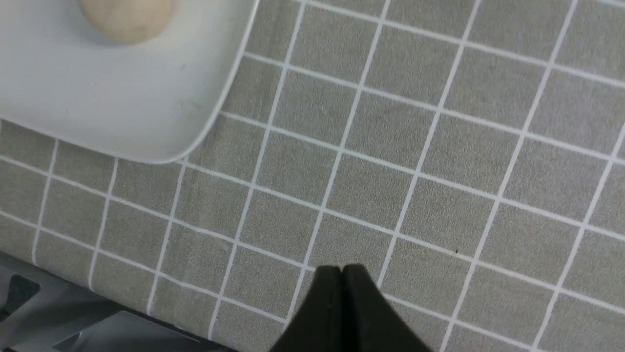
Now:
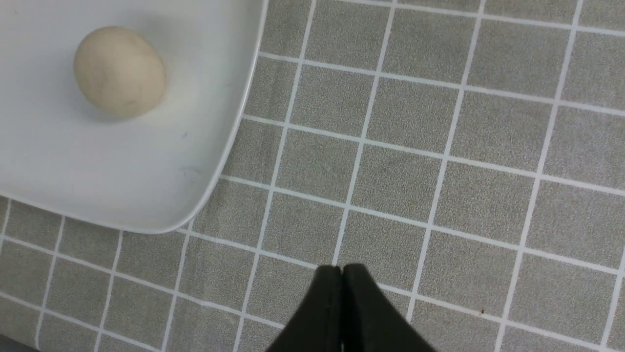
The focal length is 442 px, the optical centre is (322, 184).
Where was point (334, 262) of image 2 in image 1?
[324, 200]
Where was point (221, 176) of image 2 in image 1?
[220, 112]
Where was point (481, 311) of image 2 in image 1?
[455, 251]
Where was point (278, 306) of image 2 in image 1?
[269, 237]
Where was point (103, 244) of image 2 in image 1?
[98, 168]
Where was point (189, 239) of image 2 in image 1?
[185, 170]
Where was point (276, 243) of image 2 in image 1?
[270, 179]
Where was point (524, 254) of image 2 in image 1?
[500, 203]
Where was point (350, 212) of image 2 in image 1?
[343, 155]
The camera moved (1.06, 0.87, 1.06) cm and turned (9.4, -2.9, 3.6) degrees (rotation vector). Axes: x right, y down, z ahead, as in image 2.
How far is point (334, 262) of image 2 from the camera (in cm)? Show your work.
Same point in image 1: (324, 200)
Lens distortion: small
With the camera's turn undone = (324, 200) rotated by (-9.4, 2.9, -3.6) degrees = (350, 273)
Parallax in x = 350 - 334 = 16 px
Pixels from centre = 350 - 322 = 28 px
Depth = (focal length * move right - pixels from centre * move ahead) / parallax = (442 * 1.06 - 28 * 1.06) / 16 = (468.52 - 29.68) / 16 = 438.84 / 16 = 27.4 cm
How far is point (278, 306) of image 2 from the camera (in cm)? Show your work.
Same point in image 1: (269, 237)
Lens distortion: small
With the camera's turn undone = (269, 237) rotated by (-9.4, 2.9, -3.6) degrees = (296, 315)
Parallax in x = 296 - 278 = 18 px
Pixels from centre = 296 - 322 = -26 px
Depth = (focal length * move right - pixels from centre * move ahead) / parallax = (442 * 1.06 - (-26) * 1.06) / 18 = (468.52 - (-27.56)) / 18 = 496.08 / 18 = 27.6 cm
